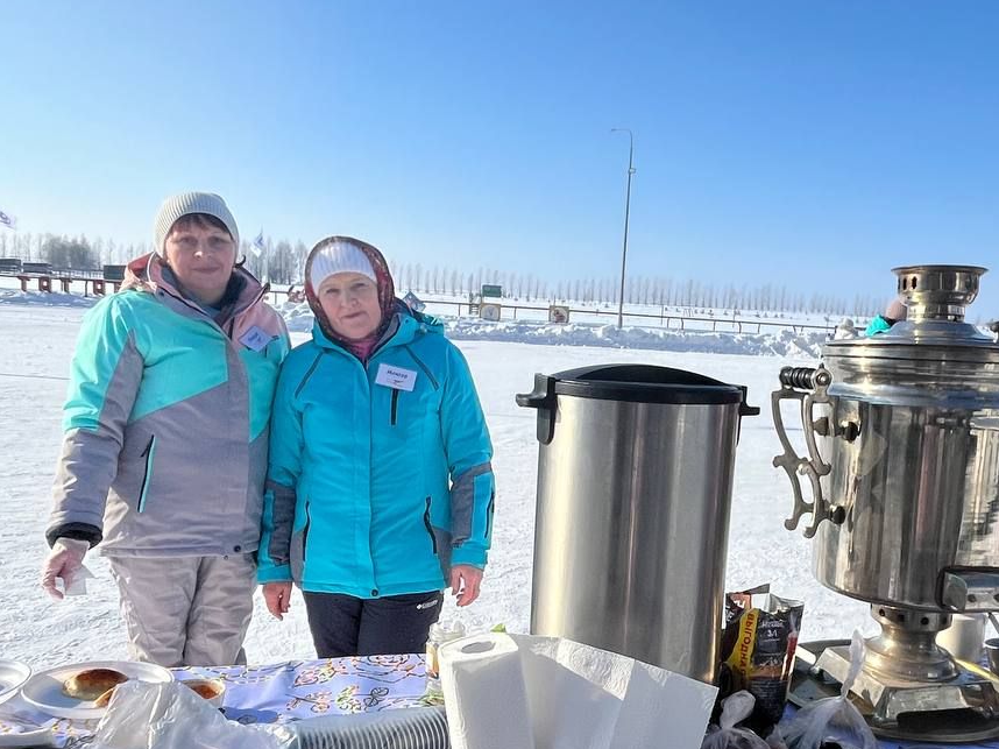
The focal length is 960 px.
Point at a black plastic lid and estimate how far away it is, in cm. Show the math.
Position in the image: (645, 386)
Opposite edges: (551, 376), (743, 393)
Apparent size = sqrt((743 - 551)^2 + (393 - 376)^2) = 193 px
True size ≈ 27.0 cm
Depth = focal length * true size / apparent size = 960 * 27.0 / 193 = 134.3 cm
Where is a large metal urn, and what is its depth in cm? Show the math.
Position in the image: (926, 494)
Opposite edges: (921, 736), (929, 266)
Apparent size = sqrt((929 - 921)^2 + (736 - 266)^2) = 470 px
True size ≈ 68.5 cm
Depth = focal length * true size / apparent size = 960 * 68.5 / 470 = 139.9 cm
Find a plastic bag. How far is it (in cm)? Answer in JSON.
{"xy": [186, 742], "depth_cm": 126.1}
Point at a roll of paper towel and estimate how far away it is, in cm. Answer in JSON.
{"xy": [490, 729], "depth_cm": 115.9}
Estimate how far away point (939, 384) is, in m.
1.36
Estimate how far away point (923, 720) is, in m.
1.50
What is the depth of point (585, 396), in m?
1.33
